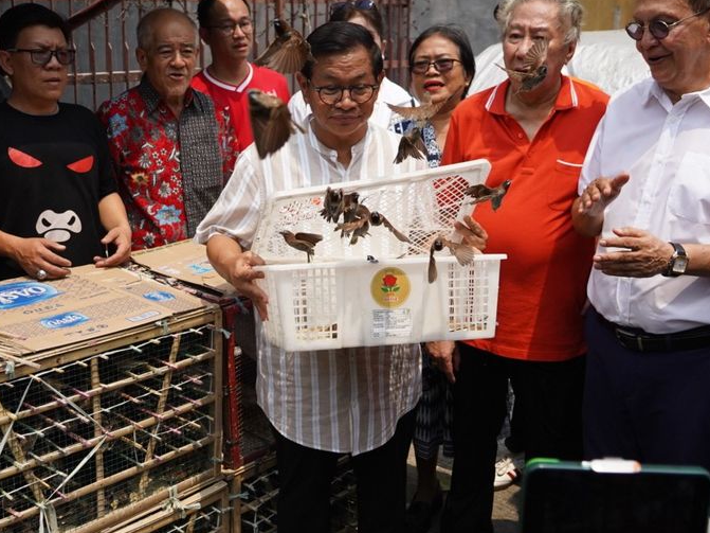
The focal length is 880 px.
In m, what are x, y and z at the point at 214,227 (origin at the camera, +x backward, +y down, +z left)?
(-2.93, -0.13, 0.47)

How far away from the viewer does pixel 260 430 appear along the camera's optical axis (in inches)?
137

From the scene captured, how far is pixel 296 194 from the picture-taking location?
2577mm

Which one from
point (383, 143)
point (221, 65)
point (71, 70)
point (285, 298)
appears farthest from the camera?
point (71, 70)

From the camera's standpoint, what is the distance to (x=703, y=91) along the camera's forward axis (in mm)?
2769

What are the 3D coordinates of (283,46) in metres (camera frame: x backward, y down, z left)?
(-3.09, -0.78, 0.25)

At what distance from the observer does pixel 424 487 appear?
417 cm

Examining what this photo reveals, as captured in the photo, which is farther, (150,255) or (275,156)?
(150,255)

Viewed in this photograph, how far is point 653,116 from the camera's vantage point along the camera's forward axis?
114 inches

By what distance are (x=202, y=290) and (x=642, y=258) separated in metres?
1.51

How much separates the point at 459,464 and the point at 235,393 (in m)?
0.99

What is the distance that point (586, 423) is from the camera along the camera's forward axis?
3.12 metres

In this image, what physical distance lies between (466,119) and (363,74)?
2.43 feet

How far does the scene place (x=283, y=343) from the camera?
2565 mm

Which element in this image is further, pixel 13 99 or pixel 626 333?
pixel 13 99

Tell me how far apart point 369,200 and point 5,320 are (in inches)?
47.0

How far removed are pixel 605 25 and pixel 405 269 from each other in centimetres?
1081

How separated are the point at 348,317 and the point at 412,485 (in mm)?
2128

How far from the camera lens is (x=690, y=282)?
9.08ft

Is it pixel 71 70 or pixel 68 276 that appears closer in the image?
pixel 68 276

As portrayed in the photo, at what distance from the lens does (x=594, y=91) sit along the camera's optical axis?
3293mm

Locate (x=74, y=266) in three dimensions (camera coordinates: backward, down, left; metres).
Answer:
(-3.45, 0.00, 1.11)

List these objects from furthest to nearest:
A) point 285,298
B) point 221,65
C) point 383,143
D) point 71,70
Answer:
point 71,70
point 221,65
point 383,143
point 285,298
